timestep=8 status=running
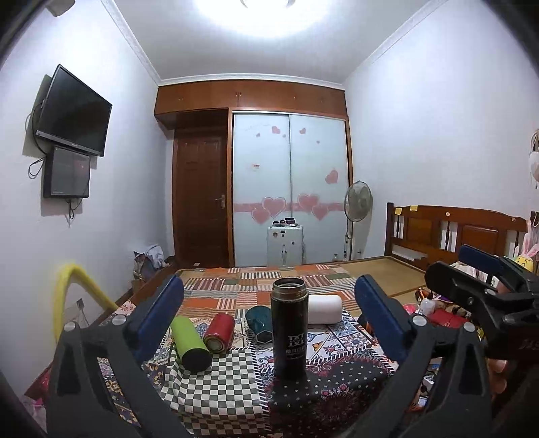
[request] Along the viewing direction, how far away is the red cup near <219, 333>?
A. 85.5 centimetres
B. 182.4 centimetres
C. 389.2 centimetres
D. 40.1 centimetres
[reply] D
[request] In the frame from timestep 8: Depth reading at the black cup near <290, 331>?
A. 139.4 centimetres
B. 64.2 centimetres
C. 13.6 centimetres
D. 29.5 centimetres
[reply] D
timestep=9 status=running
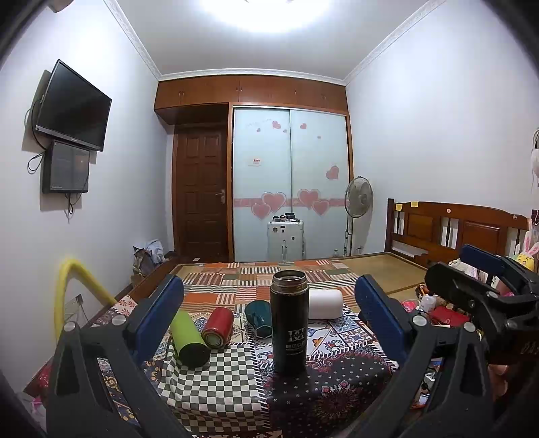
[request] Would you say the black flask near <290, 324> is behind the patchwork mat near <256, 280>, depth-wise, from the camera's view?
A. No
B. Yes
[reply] A
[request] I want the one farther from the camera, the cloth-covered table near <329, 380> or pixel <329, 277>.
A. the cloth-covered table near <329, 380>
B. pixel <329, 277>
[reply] B
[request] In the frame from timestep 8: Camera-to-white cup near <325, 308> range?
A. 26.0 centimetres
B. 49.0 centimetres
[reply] B
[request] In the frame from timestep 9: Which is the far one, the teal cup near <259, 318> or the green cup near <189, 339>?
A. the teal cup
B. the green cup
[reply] A
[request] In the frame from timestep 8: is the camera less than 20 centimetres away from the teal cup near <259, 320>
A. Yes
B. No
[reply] B
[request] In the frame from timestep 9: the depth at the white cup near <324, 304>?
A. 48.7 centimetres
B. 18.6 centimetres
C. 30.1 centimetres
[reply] A
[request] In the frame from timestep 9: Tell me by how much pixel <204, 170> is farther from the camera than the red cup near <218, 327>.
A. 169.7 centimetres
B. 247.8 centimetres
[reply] B
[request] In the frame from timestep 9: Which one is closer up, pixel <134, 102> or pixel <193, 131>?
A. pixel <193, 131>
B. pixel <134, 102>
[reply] B
